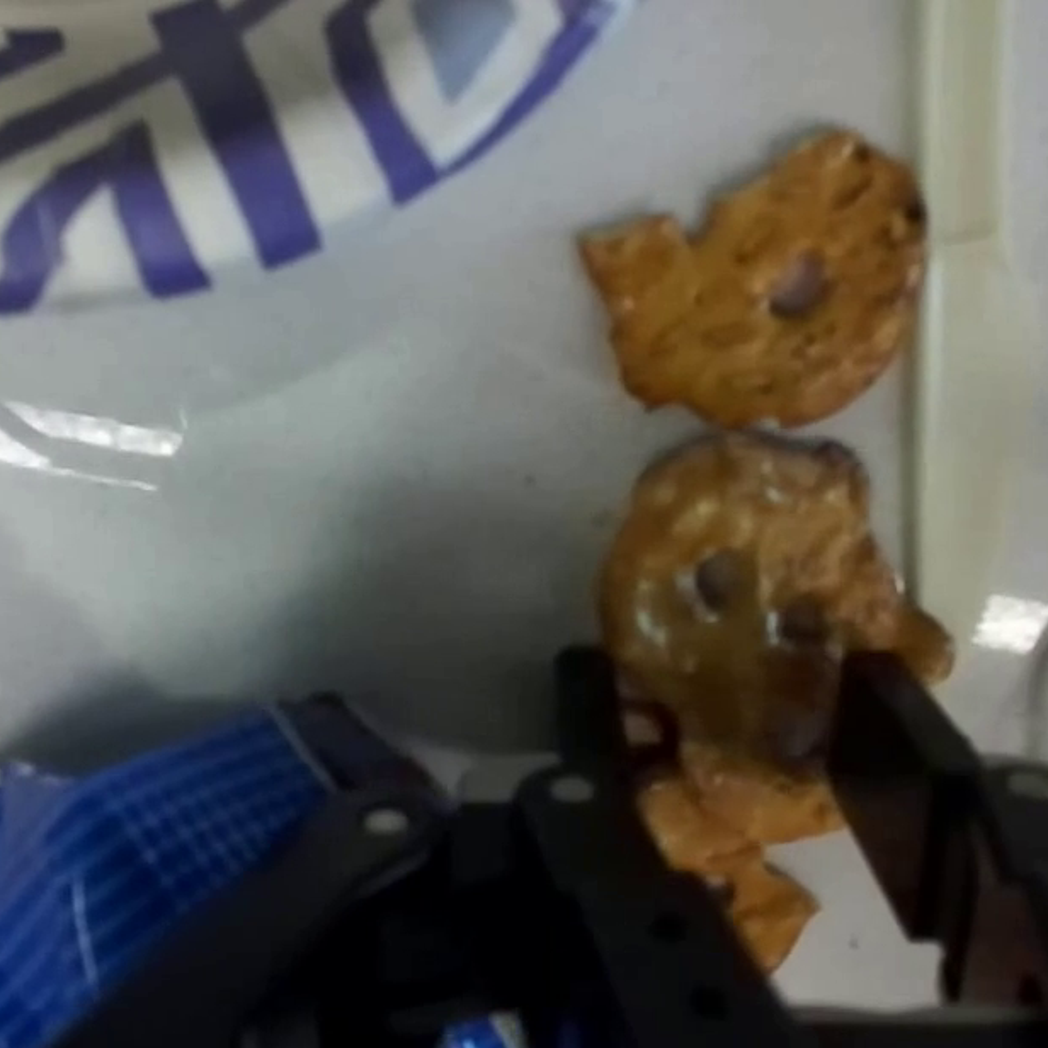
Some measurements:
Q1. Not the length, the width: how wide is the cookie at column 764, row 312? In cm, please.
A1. 4.2 cm

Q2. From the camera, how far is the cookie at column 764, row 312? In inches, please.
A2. 6.1 in

